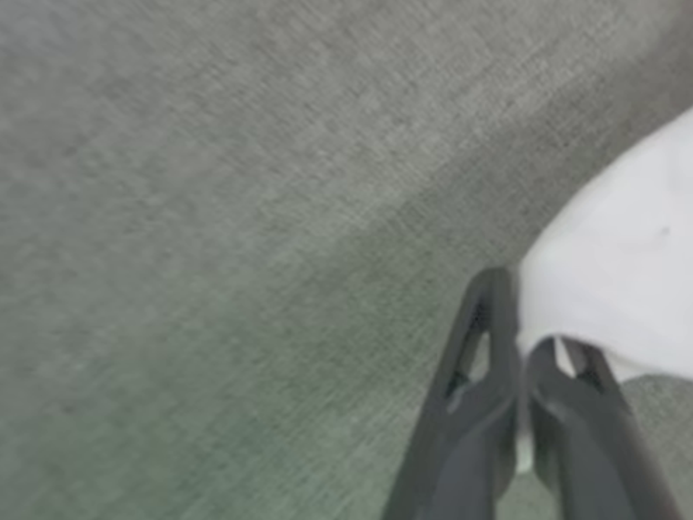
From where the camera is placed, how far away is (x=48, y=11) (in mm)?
157

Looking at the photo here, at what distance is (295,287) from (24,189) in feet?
0.179

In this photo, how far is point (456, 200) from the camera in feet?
0.507

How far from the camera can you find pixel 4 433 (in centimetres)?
14.6

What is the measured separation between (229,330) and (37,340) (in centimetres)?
3.4

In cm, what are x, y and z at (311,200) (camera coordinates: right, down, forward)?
(-0.7, -1.3, 15.3)

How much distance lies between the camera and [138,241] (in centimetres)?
15.1

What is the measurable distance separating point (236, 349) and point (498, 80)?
0.266 ft

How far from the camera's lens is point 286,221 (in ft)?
0.500

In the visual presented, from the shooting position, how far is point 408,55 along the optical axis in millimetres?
159

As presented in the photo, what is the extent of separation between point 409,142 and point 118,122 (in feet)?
0.192

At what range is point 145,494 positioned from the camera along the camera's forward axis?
0.145 meters

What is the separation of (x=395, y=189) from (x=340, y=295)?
0.084ft

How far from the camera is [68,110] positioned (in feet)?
0.507

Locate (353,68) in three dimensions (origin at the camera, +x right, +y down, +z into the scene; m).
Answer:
(0.001, -0.043, 0.158)

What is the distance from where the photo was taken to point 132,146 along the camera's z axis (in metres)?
0.153

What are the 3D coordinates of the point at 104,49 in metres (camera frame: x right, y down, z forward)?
(-0.049, -0.044, 0.156)
